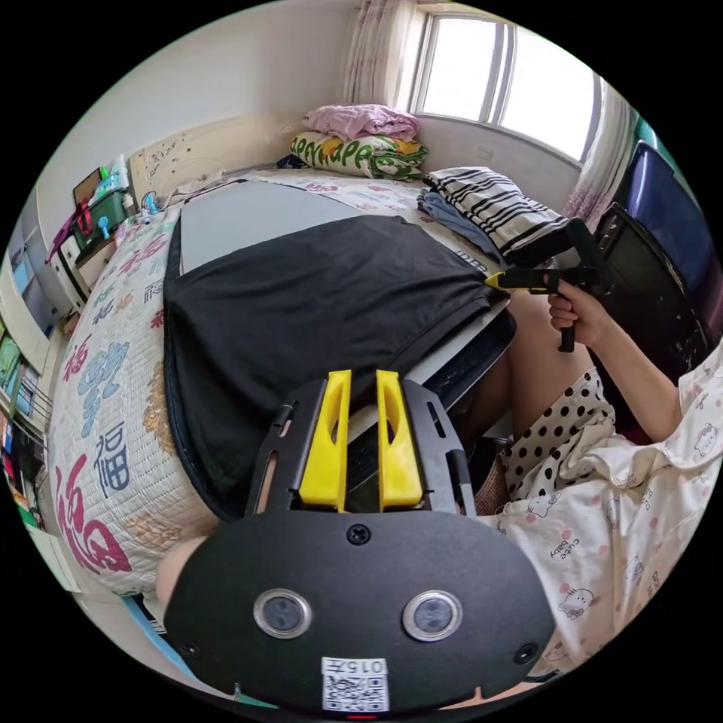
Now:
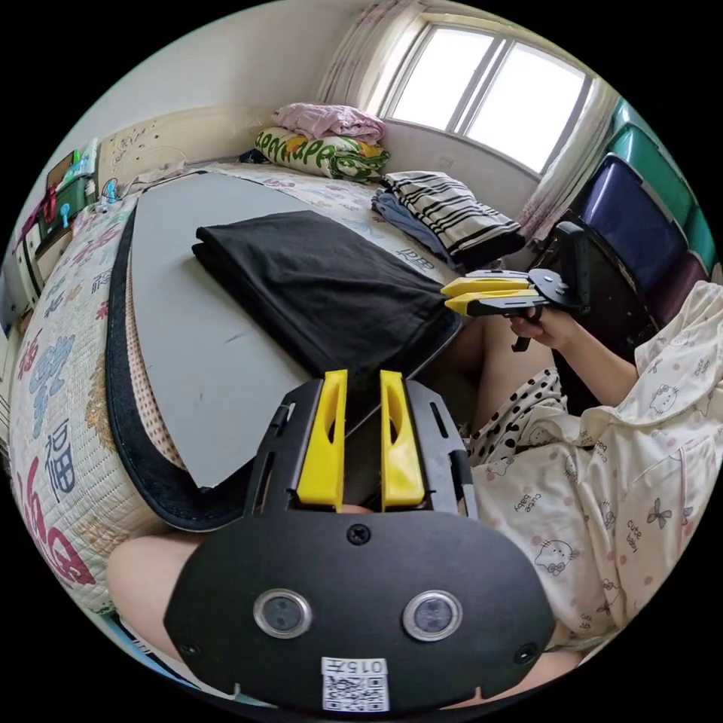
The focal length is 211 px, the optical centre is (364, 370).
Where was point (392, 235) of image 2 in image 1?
[441, 235]
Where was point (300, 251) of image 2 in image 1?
[354, 259]
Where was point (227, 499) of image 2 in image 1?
hidden
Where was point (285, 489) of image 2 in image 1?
on the gripper
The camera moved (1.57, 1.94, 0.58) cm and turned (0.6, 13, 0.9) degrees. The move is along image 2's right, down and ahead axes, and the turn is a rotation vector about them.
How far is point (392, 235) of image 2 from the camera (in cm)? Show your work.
Match in image 1: (441, 235)
Lens distortion: too large to triangulate
Depth: about 64.7 cm
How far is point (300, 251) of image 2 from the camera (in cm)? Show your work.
Match in image 1: (354, 259)
Lens distortion: too large to triangulate
Depth: about 36.0 cm
